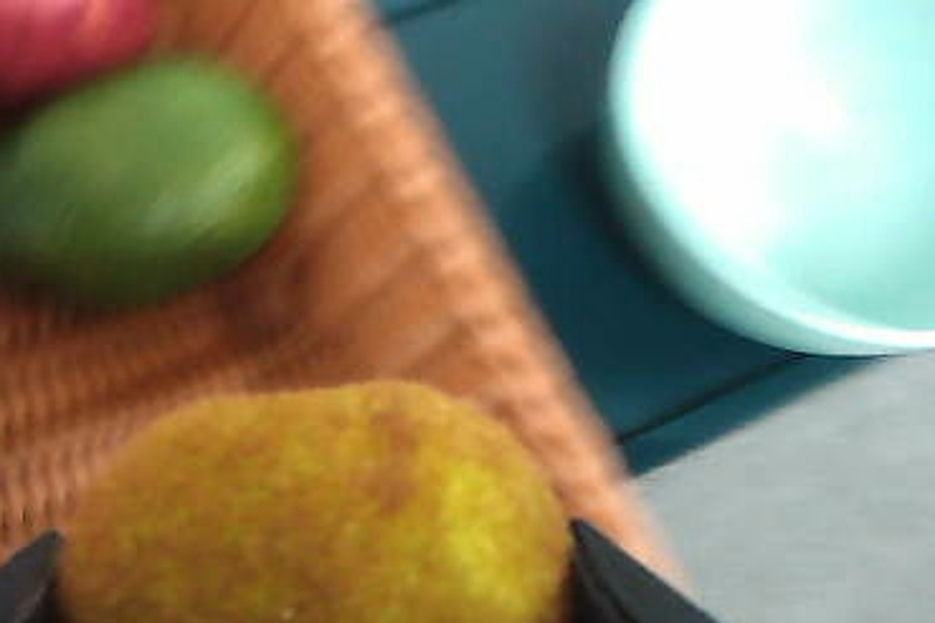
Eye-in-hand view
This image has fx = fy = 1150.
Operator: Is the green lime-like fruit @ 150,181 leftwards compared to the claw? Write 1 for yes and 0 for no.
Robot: 1
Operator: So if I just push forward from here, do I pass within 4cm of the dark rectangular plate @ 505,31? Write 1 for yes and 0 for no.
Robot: 0
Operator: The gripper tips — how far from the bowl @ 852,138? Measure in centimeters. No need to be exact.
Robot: Something like 29cm.
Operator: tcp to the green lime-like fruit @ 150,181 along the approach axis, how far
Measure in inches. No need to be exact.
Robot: Something like 6in.
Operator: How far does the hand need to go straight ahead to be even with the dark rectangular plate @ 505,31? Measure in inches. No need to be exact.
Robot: That'd be 10in.
